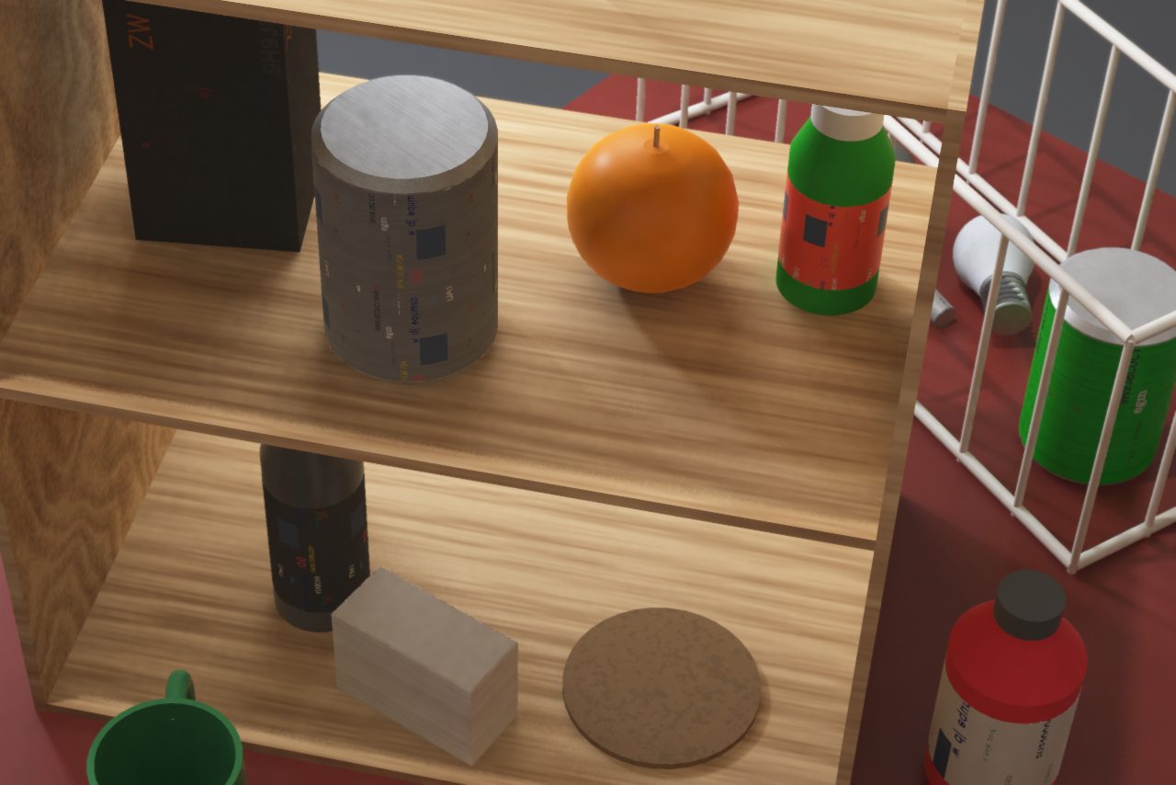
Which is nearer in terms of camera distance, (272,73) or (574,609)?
(272,73)

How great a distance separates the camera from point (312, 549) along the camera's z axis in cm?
112.8

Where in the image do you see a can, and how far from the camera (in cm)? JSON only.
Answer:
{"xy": [1096, 365], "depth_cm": 120.3}

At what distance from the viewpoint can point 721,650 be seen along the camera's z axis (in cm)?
116.5

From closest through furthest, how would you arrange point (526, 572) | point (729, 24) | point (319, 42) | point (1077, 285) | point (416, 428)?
1. point (729, 24)
2. point (416, 428)
3. point (1077, 285)
4. point (526, 572)
5. point (319, 42)

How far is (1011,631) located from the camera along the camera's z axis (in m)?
1.041

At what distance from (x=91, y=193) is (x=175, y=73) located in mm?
112

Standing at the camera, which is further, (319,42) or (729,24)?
(319,42)

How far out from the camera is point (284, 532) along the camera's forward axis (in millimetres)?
1126

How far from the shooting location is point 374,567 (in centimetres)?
120.3

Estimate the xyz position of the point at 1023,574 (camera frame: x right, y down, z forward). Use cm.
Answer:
(19.3, 8.0, 105.1)

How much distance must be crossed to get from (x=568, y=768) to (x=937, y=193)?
411 mm

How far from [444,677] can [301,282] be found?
19.3 cm

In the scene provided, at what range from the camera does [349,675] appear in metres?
1.132

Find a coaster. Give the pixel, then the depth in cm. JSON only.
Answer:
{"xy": [661, 688], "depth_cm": 114.7}

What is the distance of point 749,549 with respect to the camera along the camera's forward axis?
121.8cm

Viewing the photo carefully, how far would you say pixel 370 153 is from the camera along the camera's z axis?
92.7 cm

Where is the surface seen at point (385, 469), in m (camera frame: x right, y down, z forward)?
(-0.107, 0.040, 1.252)

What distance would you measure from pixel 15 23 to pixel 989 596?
56.1 centimetres
